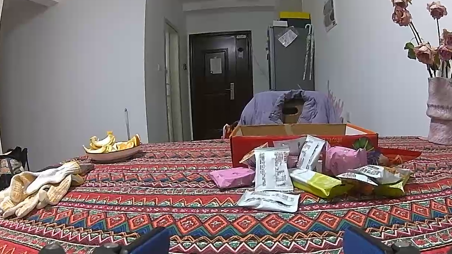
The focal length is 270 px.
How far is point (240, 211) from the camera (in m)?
0.371
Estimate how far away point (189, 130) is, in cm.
501.3
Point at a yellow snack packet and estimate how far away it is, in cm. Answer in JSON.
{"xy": [314, 183], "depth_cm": 41.7}
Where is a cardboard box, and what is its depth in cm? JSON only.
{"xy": [245, 138], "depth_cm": 57.0}
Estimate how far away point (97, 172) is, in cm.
58.3
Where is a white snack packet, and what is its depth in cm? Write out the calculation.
Location: (262, 201)
Endpoints: (240, 197), (298, 203)
Size in pixels = √((298 - 240)² + (203 - 197)²) = 58 px
True size ≈ 8.5 cm
Depth = focal length × true size / size in pixels = 270 × 8.5 / 58 = 39.6 cm
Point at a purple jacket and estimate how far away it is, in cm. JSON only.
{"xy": [264, 109], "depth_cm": 156.5}
